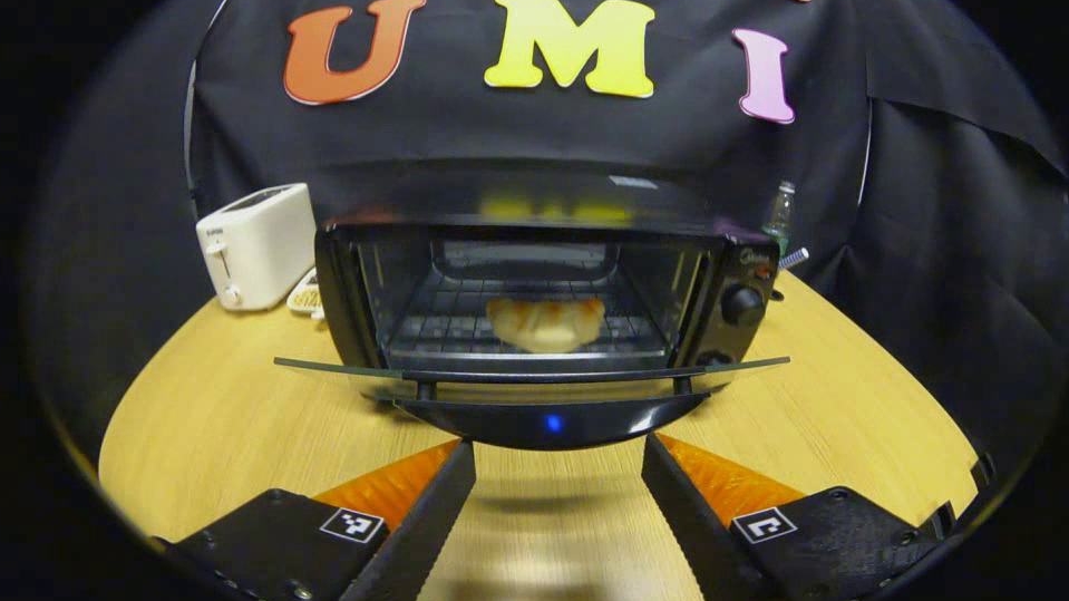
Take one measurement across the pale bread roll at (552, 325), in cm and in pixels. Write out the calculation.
Real size ≈ 8.4 cm
Opposite edges: (493, 326), (600, 325)
Size in pixels = √((600 - 493)² + (326 - 325)²) = 107 px
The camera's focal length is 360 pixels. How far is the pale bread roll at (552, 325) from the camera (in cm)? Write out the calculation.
Depth = focal length × real size / size in pixels = 360 × 8.4 / 107 = 28.3 cm
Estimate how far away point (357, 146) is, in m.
0.53
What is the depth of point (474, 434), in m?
0.13
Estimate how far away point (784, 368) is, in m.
0.36
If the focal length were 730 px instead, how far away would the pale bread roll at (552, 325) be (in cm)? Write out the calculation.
Depth = focal length × real size / size in pixels = 730 × 8.4 / 107 = 57.3 cm
